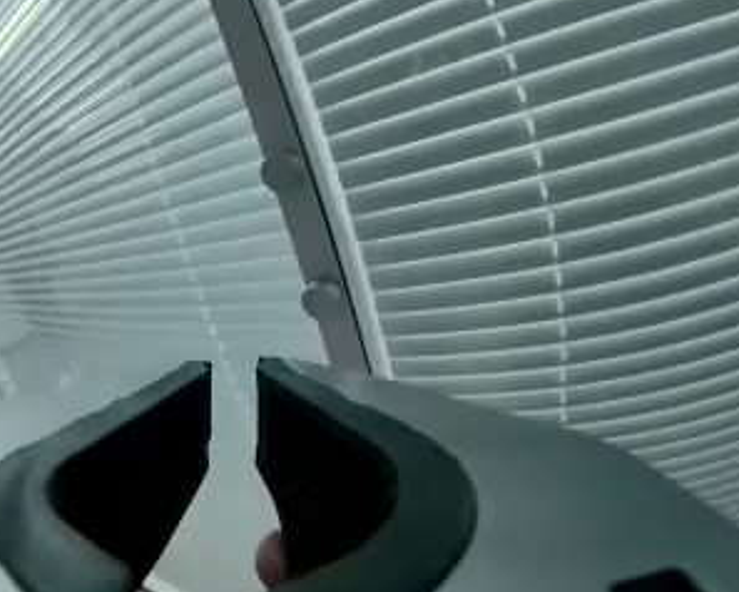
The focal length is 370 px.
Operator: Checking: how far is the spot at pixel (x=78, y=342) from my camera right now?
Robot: 54.3cm.
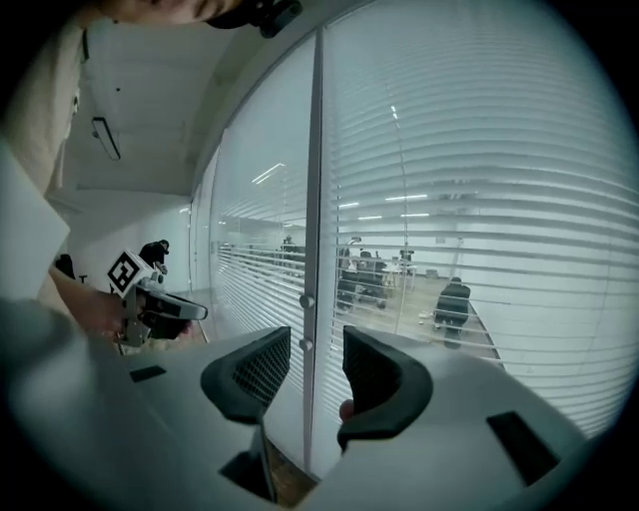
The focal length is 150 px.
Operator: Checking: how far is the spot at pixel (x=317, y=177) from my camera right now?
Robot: 30.1cm.
